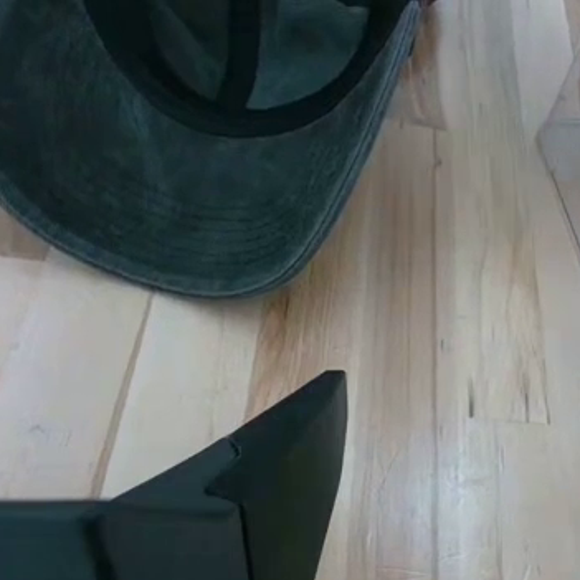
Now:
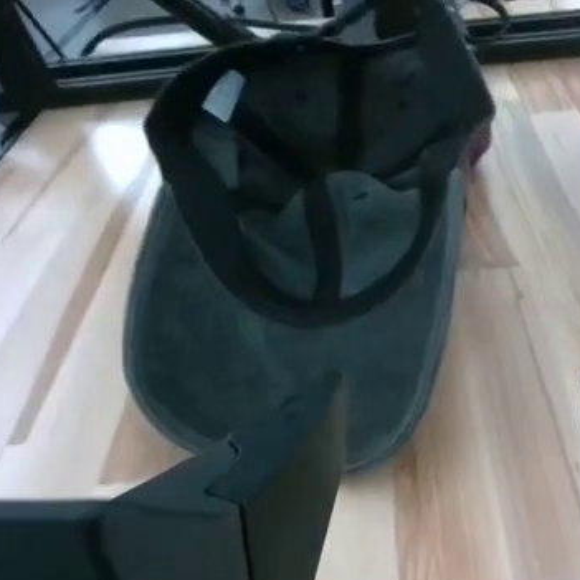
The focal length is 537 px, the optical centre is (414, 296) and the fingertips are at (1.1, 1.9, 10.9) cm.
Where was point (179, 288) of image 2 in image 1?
[46, 34]
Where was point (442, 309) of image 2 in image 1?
[356, 157]
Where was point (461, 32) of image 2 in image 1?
out of view
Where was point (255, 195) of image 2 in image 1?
out of view
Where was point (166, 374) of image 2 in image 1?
[15, 137]
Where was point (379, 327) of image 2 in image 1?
[283, 155]
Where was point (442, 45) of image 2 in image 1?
out of view
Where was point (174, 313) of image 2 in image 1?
[36, 64]
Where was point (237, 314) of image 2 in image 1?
[119, 90]
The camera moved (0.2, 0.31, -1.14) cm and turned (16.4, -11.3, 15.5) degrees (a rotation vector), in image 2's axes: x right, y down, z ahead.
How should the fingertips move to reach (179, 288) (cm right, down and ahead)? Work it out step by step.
In image 1: (46, 34)
Lens distortion: small
With the camera's turn undone = (46, 34) rotated by (-16.4, 11.3, -15.5) degrees = (174, 295)
Shift in y = 295 - 288 = 7 px, too small to triangulate
Estimated depth ≈ 25.4 cm
Right of the camera = (x - centre x) · depth / focal length = (179 - 414) · 25.4 / 537 = -11.1 cm
Down from the camera = (y - centre y) · depth / focal length = (288 - 296) · 25.4 / 537 = -0.4 cm
Offset = (right, down, depth) - fingertips = (-11.1, -0.4, 25.4) - (1.1, 1.9, 10.9) = (-12.2, -2.3, 14.5) cm
Between the fingers? no
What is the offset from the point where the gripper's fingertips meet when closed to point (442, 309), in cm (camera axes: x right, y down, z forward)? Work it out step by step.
In image 1: (356, 157)
Lens distortion: small
With the camera's turn undone = (356, 157) rotated by (-16.4, 11.3, -15.5) degrees = (448, 318)
Shift in y = 318 - 309 = 9 px, too small to triangulate
Estimated depth ≈ 21.7 cm
Right of the camera = (x - centre x) · depth / focal length = (442 - 414) · 21.7 / 537 = 1.1 cm
Down from the camera = (y - centre y) · depth / focal length = (309 - 296) · 21.7 / 537 = 0.5 cm
Offset = (right, down, depth) - fingertips = (1.1, 0.5, 21.7) - (1.1, 1.9, 10.9) = (0.0, -1.4, 10.8) cm
Between the fingers? no
